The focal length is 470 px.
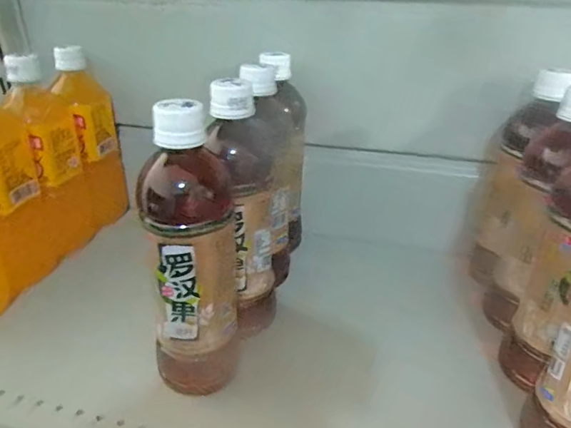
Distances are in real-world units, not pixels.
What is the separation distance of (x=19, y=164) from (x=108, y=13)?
0.653ft

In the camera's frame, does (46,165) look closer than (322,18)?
Yes

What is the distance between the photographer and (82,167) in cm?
52.2

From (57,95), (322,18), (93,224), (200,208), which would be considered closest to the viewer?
(200,208)

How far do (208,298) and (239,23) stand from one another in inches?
15.67

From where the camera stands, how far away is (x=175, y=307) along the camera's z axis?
321mm

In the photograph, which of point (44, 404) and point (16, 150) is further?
point (16, 150)

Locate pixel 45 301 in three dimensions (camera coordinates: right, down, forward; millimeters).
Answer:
(-234, 85, 457)

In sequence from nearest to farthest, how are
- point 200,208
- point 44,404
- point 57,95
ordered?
1. point 200,208
2. point 44,404
3. point 57,95

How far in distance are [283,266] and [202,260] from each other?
0.576 ft

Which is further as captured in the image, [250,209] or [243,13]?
[243,13]

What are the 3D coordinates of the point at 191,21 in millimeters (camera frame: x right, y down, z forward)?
(-112, -229, 561)

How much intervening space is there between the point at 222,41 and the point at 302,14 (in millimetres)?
113

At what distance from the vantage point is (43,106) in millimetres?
473

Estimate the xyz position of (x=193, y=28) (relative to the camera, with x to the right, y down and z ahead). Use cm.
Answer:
(-11.1, -22.4, 56.6)

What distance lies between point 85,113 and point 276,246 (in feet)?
0.866

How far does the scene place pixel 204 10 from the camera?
56.2 centimetres

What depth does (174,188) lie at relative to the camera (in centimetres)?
29.2

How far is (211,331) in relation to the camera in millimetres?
339

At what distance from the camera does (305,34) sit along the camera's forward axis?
62.5cm

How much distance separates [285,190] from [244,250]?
0.094m

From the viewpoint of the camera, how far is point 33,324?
441mm

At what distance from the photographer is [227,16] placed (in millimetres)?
577
